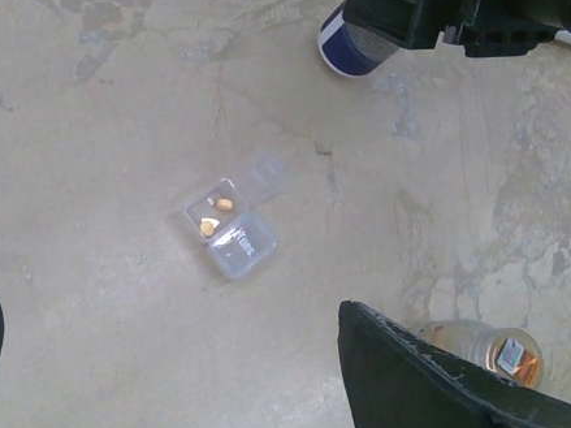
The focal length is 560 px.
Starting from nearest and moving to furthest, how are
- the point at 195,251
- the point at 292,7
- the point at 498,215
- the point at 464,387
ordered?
the point at 464,387
the point at 195,251
the point at 292,7
the point at 498,215

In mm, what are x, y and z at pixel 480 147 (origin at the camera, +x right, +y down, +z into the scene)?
(156, -54, 487)

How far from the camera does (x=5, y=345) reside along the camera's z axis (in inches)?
12.02

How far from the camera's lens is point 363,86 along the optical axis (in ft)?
1.48

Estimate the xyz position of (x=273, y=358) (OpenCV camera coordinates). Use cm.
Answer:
(-0.9, 9.5, 37.4)

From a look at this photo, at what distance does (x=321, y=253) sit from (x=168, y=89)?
0.515 ft

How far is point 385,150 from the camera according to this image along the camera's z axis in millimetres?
447

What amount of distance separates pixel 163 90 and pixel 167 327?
16.1cm

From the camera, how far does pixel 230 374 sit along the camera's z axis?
1.179ft

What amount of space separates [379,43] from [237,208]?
0.14m

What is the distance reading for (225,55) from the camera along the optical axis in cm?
40.6

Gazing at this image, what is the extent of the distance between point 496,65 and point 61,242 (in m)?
0.39

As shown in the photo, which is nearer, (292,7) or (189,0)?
(189,0)

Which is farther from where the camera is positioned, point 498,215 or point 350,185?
point 498,215

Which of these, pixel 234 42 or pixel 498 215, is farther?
pixel 498 215

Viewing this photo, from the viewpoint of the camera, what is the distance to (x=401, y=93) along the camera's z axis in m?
0.47

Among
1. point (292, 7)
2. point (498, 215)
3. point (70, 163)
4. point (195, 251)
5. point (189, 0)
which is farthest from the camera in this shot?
point (498, 215)

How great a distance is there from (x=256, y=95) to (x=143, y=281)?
15.9cm

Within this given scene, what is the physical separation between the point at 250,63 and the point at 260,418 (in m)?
0.25

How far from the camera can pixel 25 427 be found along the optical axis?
0.988 feet

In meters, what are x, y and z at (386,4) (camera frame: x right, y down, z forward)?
(0.057, -0.122, 0.340)

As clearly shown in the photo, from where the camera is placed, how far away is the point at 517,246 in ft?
1.57

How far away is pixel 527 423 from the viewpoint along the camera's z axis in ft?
0.25
